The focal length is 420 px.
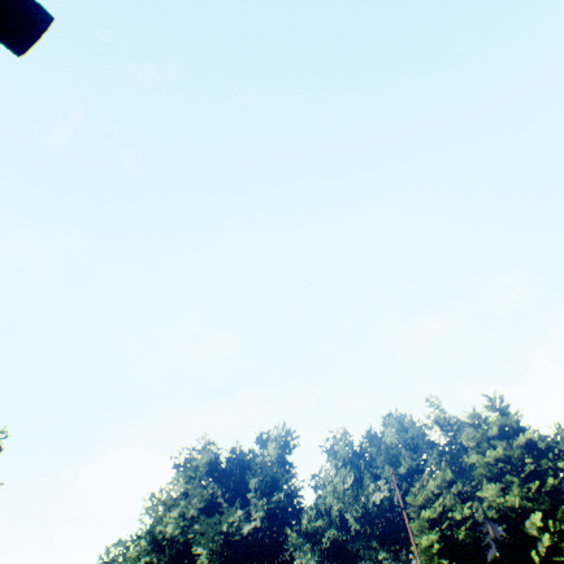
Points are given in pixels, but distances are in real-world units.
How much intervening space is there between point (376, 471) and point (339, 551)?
11.9m

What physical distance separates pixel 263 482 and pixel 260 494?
47.0 inches

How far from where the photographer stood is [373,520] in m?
54.5

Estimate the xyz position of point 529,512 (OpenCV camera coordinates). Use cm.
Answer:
(3336, 3077, 5151)

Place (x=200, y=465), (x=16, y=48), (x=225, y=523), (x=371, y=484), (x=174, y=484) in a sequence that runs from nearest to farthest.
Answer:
(x=16, y=48)
(x=225, y=523)
(x=200, y=465)
(x=174, y=484)
(x=371, y=484)

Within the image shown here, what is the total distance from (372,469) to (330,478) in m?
9.24

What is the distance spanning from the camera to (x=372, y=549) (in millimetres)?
57246

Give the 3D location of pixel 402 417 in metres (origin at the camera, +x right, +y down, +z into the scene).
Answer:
(18.79, 20.60, 61.11)

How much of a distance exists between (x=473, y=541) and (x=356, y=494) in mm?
18865

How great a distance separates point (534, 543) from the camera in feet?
162

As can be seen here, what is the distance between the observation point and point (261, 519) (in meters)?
41.3

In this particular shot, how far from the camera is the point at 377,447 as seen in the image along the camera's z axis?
61547 mm

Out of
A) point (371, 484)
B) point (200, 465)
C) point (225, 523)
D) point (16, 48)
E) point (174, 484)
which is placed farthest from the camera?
point (371, 484)

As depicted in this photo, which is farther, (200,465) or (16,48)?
(200,465)

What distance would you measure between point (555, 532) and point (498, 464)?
9.92 m

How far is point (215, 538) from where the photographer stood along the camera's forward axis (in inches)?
1474

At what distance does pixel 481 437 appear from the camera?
5826cm

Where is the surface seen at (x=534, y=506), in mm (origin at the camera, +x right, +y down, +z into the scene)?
(33591, 29501, 50721)

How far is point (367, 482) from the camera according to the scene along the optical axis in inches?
2489

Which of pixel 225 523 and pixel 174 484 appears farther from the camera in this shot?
pixel 174 484

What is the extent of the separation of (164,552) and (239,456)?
11.1 metres

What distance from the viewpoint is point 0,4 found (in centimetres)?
198
